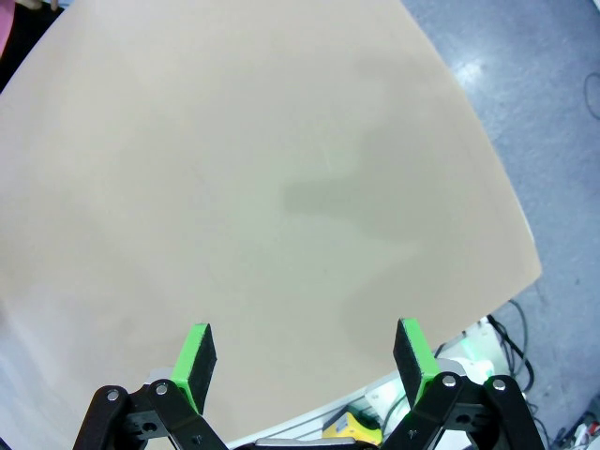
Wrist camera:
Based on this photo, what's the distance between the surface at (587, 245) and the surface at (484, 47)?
100.6 centimeters.
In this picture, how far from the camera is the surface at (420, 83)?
29.1 centimeters.
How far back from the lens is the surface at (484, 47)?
104.5 centimeters.
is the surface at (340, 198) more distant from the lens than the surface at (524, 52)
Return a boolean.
False
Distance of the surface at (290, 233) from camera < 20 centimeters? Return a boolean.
False
